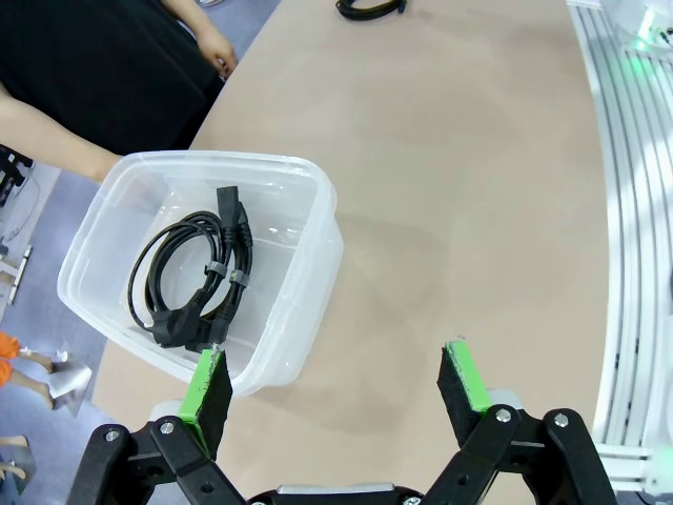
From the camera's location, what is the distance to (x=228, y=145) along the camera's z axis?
0.55 metres

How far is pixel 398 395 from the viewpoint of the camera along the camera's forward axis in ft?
1.10

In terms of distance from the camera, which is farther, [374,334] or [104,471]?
[374,334]

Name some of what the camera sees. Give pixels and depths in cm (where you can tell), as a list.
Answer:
- metal rail (631, 210): 45.5 cm
- cable (196, 280)
- bin (300, 284): 29.1 cm

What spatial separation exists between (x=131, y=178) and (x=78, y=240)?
109 mm

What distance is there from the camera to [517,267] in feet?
1.13

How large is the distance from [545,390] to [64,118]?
801 millimetres

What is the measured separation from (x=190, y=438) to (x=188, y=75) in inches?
31.61

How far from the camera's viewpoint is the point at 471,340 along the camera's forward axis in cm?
33.4

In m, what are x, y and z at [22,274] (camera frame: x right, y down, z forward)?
(-2.456, 0.117, 2.272)

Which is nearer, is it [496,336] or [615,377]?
[496,336]

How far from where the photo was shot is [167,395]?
0.41m

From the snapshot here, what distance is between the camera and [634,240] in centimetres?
43.9

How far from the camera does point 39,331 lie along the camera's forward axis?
1939 millimetres

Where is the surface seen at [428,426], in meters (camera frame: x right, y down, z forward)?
(0.083, 0.151, 0.314)

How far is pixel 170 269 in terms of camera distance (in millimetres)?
473

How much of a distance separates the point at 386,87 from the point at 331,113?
0.09 m
